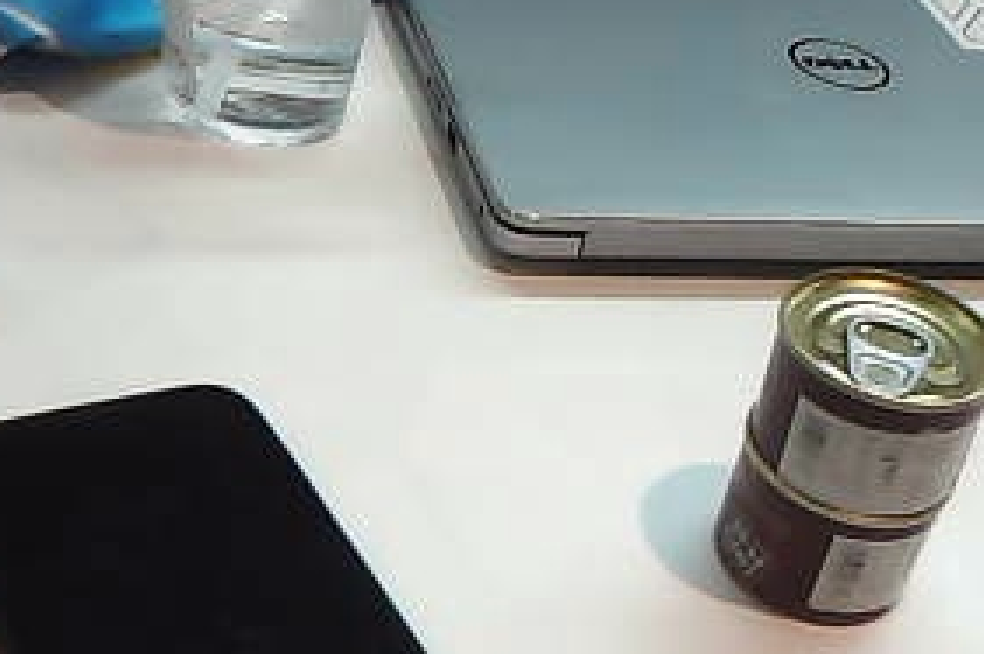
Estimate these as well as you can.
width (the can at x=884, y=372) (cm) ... 4.9
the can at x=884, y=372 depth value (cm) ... 36.8
